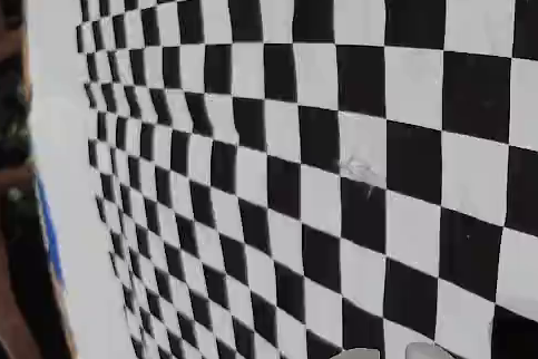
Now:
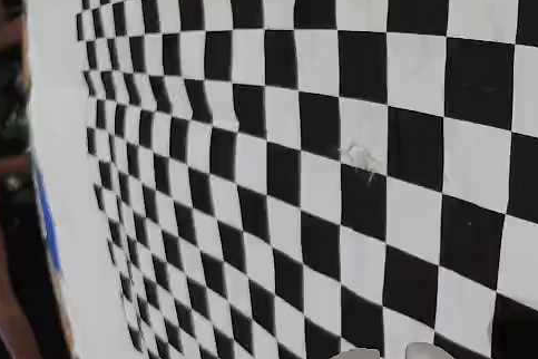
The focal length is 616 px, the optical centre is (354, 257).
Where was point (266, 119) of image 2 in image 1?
[266, 133]
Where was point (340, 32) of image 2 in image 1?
[338, 46]
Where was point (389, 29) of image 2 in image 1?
[387, 43]
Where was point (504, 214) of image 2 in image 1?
[502, 227]
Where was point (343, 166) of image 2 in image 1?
[343, 180]
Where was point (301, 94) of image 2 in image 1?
[300, 107]
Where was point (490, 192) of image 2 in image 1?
[488, 205]
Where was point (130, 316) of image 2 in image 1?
[133, 327]
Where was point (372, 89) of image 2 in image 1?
[371, 103]
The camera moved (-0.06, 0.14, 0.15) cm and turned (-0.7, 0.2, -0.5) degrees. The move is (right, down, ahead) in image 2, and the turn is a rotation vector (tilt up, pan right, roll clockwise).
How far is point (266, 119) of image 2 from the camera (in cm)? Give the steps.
Same point in image 1: (266, 133)
Lens distortion: small
Corrected for the turn = (266, 133) rotated by (0.7, -0.2, 0.5) degrees = (265, 124)
Disparity in y = 124 - 119 = 5 px, too small to triangulate
Estimated depth: about 20.5 cm
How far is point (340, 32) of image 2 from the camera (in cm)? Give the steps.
Same point in image 1: (338, 46)
Lens distortion: too large to triangulate
Estimated depth: about 16.5 cm
